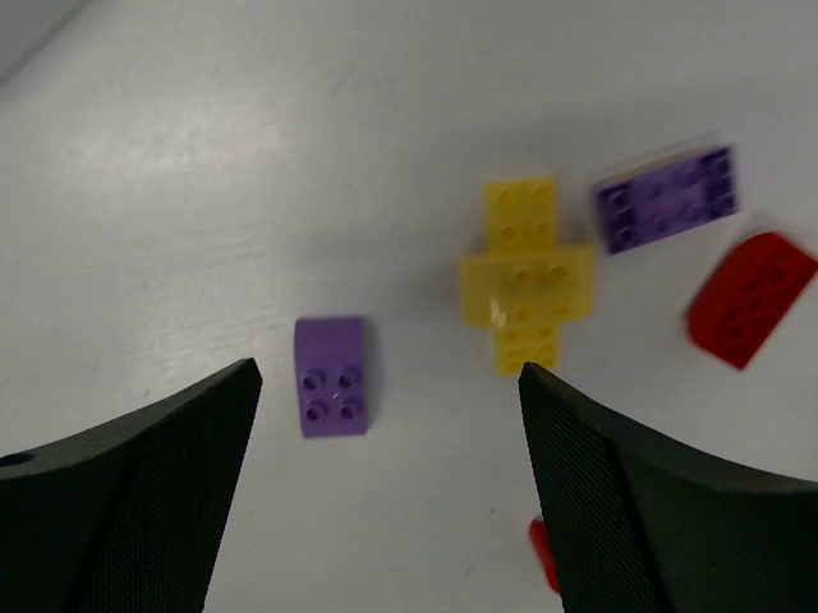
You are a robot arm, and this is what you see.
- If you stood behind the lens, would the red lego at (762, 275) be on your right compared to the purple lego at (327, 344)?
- Yes.
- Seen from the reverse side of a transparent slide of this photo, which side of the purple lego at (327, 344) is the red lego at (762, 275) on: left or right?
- Left.
